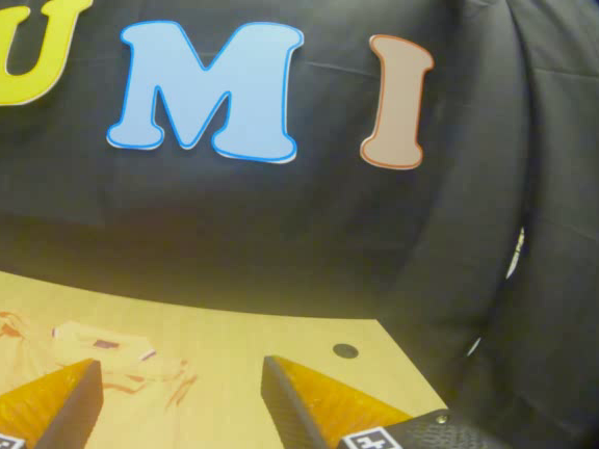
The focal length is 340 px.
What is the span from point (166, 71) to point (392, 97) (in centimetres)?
42.2

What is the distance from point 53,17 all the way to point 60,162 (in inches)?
14.83

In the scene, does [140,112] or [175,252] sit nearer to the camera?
[140,112]

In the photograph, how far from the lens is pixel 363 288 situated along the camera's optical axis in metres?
0.719

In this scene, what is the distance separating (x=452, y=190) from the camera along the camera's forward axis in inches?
26.11

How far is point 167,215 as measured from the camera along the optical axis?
0.570m

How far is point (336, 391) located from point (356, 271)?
59.3 centimetres

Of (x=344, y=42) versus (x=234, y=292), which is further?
(x=234, y=292)

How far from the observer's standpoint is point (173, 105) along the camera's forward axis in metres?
0.522

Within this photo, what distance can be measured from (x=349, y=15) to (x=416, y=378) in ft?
2.487

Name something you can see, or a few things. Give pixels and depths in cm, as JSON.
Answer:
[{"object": "shirt", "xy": [128, 424], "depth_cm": 27.8}]

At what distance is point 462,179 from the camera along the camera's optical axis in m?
0.654

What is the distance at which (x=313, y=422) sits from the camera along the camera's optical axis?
9.5 cm

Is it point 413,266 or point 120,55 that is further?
point 413,266

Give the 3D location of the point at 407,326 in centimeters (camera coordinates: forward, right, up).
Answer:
(72.6, 27.0, -26.0)

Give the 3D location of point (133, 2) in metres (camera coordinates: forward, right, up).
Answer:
(0.458, -0.271, 0.506)

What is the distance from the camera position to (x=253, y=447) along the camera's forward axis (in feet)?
1.038

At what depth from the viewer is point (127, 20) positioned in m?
0.464
